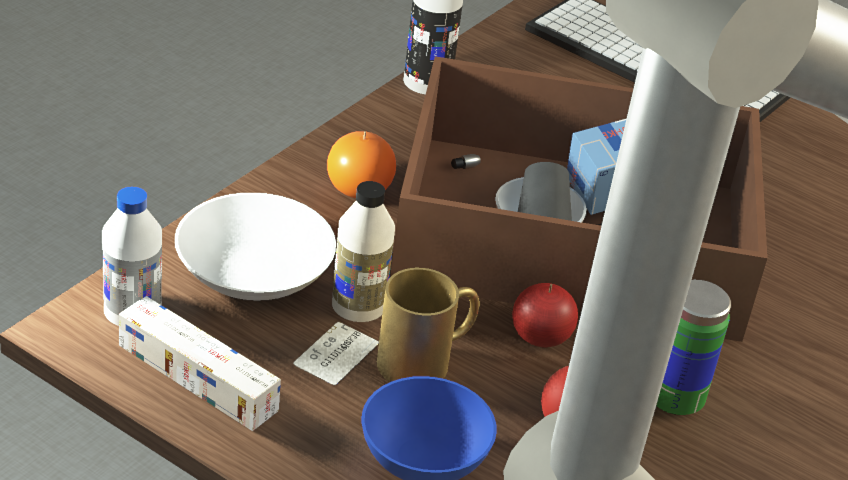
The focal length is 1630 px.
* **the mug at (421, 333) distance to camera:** 1.65 metres
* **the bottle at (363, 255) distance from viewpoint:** 1.72 metres
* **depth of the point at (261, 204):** 1.87 metres
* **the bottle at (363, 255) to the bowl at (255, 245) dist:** 0.19 metres
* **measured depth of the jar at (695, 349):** 1.65 metres
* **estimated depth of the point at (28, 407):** 2.64 metres
